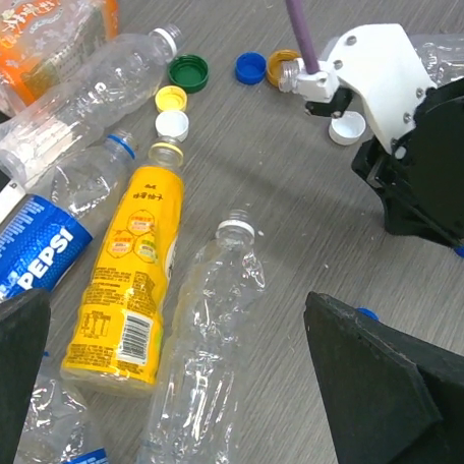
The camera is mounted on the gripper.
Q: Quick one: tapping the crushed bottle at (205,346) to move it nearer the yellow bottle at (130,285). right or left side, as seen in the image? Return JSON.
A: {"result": "right"}
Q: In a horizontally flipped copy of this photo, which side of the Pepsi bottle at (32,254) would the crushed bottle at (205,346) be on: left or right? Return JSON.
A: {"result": "left"}
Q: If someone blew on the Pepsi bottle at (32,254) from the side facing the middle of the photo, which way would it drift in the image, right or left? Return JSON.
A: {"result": "left"}
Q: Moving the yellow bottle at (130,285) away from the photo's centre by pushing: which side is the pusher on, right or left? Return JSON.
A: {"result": "right"}
